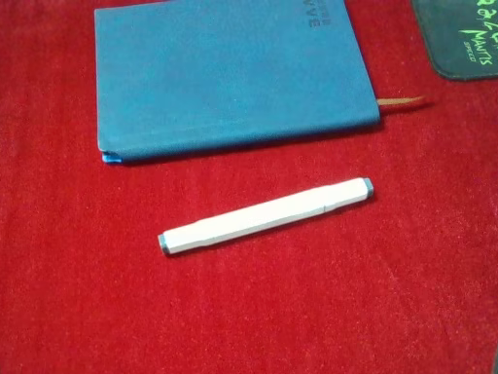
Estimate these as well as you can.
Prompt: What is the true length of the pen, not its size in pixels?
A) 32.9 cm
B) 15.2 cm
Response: B) 15.2 cm

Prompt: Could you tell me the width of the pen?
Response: 1.9 cm.

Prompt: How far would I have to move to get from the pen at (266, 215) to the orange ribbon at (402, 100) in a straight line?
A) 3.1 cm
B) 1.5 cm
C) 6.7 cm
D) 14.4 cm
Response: D) 14.4 cm

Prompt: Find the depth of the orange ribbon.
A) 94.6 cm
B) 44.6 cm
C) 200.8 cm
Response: B) 44.6 cm

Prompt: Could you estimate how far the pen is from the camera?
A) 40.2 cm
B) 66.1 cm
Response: A) 40.2 cm

